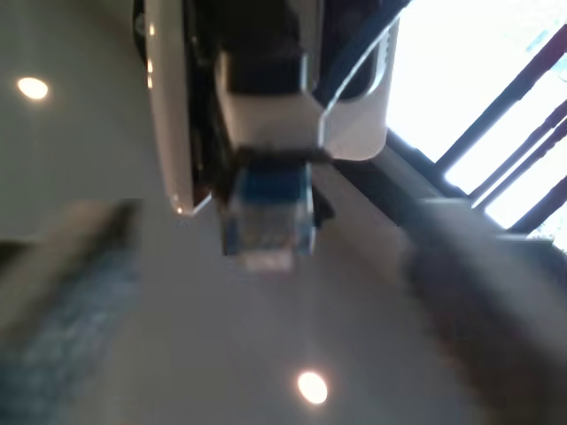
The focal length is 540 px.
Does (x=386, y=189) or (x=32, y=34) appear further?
(x=386, y=189)

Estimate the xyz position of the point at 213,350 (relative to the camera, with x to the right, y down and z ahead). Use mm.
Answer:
(-228, 454, 1828)

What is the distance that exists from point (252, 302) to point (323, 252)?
0.43 m

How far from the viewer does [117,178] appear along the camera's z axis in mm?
2147

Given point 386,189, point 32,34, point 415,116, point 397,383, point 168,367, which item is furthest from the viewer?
point 415,116

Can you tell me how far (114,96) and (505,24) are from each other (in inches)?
81.76

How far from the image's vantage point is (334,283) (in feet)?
7.17

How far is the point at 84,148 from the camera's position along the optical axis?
2.18 metres

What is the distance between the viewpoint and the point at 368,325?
83.30 inches

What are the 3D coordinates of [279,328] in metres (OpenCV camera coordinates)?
(-0.006, 0.409, 1.969)

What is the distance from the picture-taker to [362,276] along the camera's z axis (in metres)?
2.26

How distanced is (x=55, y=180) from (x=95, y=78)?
2.057 feet

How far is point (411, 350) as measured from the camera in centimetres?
211.7

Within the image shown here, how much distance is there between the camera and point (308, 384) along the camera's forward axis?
1.88 m

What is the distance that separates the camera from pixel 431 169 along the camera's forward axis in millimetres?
3142

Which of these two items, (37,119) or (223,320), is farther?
(37,119)

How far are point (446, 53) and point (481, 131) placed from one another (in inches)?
19.39

